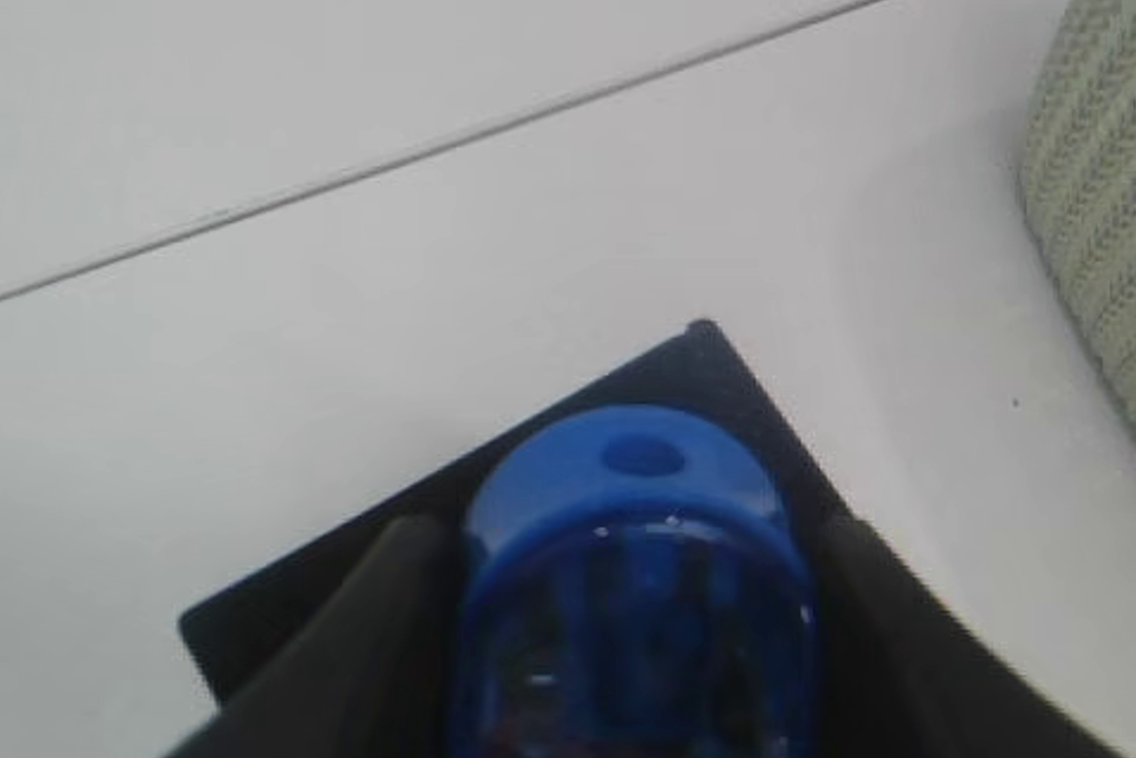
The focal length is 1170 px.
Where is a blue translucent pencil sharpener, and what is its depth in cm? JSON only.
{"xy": [638, 657], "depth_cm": 9.2}
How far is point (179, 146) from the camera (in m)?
0.257
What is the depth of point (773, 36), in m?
0.287
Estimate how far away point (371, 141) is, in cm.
26.2
